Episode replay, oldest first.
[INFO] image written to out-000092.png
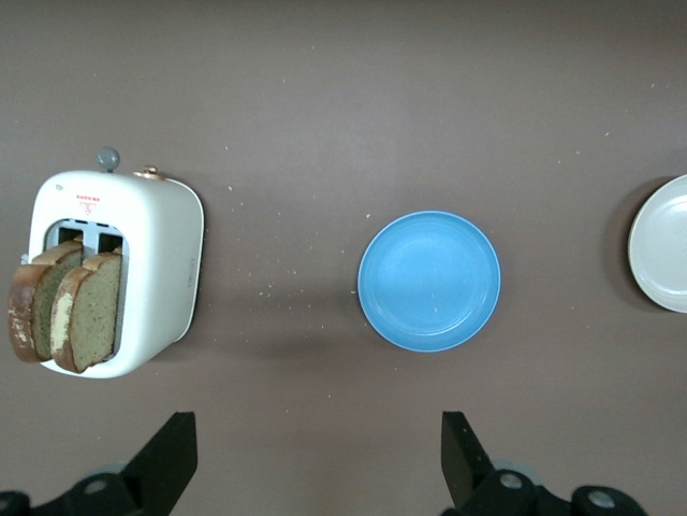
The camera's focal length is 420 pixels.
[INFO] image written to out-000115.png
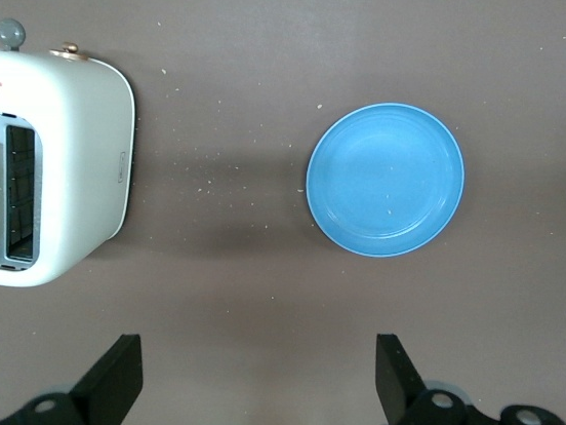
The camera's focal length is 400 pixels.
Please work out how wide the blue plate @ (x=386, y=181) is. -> It's about 0.200 metres across.
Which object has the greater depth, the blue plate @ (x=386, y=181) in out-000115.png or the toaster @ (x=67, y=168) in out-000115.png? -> The blue plate is deeper.
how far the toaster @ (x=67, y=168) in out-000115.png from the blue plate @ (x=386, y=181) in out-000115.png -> It comes to 0.365 metres.
